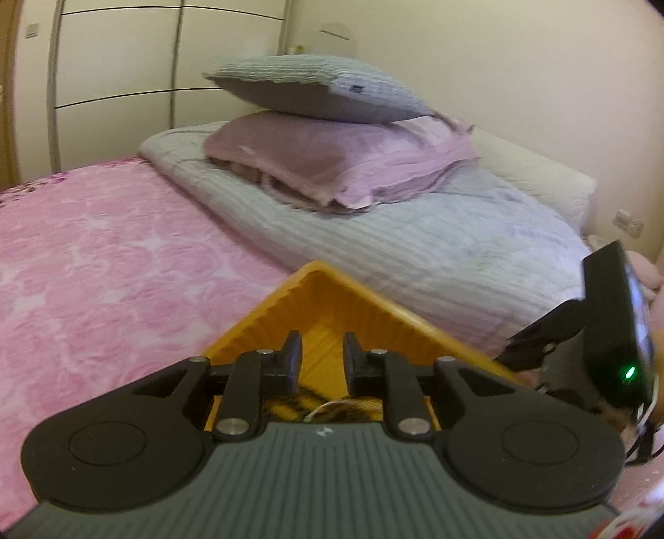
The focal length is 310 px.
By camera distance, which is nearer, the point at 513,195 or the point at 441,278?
the point at 441,278

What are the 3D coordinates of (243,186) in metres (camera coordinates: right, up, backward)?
(-0.166, 0.157, -0.608)

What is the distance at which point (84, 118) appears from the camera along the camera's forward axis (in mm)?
1340

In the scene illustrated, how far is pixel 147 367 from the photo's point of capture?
0.315m

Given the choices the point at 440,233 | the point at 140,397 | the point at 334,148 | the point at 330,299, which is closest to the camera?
the point at 140,397

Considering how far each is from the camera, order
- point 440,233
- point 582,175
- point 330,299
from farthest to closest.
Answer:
point 582,175 → point 440,233 → point 330,299

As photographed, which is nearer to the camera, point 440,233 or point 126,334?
point 126,334

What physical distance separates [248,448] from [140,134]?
87.86 inches

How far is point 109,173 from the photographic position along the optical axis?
843mm

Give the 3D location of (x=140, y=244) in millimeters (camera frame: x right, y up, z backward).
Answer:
(-365, 36, -533)

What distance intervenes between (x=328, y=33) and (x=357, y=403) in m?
2.319

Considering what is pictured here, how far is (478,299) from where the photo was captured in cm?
34.5

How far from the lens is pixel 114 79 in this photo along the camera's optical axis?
1358 mm

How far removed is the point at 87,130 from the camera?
1396mm

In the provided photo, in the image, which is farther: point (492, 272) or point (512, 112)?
point (512, 112)

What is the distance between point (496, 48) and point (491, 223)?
1326mm

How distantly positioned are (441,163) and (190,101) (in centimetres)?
184.8

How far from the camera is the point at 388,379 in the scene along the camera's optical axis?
82 millimetres

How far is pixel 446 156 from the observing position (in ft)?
2.645

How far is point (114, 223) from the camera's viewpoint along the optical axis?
583 mm

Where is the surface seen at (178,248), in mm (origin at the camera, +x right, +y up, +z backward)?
(-279, 27, -544)

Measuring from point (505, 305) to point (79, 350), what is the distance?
550 mm

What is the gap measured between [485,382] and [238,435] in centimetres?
6.7
